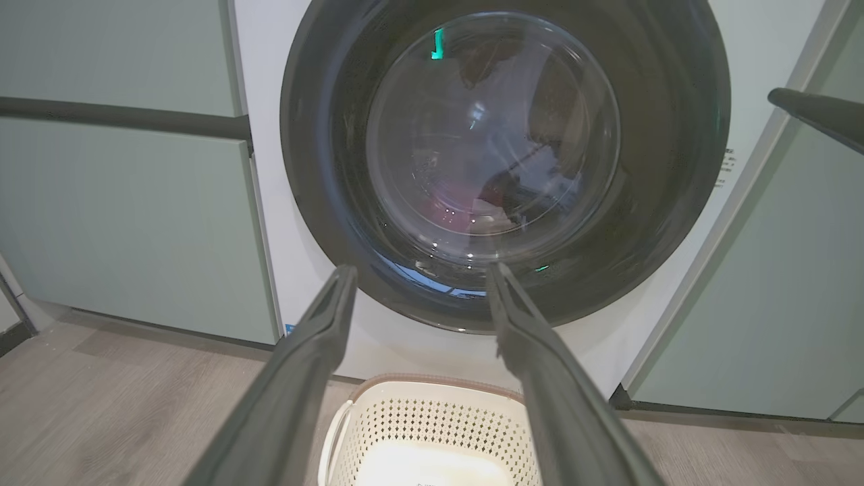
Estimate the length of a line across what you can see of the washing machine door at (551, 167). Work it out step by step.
Physical span ≈ 48.3 cm
Endpoints: (285, 167), (719, 167)
Span in pixels = 719 − 285 = 434 px
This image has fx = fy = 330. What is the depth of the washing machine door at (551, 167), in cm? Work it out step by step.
Distance = focal length × physical span / span in pixels = 330 × 48.3 / 434 = 36.7 cm
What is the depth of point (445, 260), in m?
0.482
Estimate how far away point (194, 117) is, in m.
0.423
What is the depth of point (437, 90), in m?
0.389
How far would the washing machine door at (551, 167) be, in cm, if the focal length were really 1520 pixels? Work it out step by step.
Distance = focal length × physical span / span in pixels = 1520 × 48.3 / 434 = 169.2 cm
